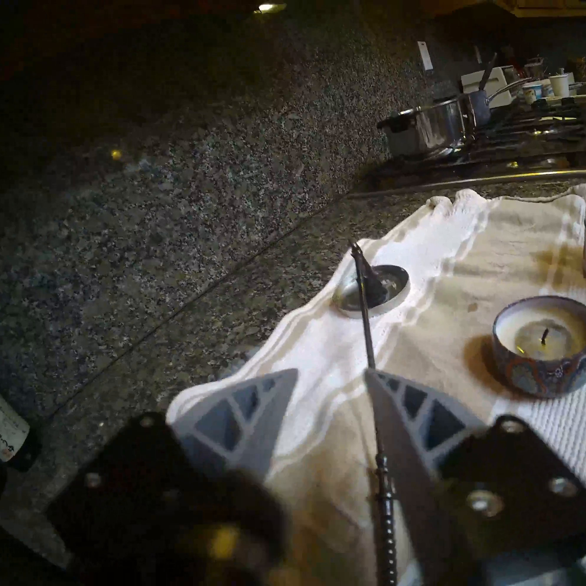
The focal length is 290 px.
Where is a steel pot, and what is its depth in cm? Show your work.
Pixel: (421, 131)
Edges: (387, 141), (465, 119)
Span in pixels = sqrt((465 - 387)**2 + (141 - 119)**2) = 81 px
True span ~ 16.9 cm
Distance from the camera = focal length * true span / span in pixels = 290 * 16.9 / 81 = 60.5 cm
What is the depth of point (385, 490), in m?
0.137
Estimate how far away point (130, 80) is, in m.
0.365
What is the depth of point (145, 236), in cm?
42.5
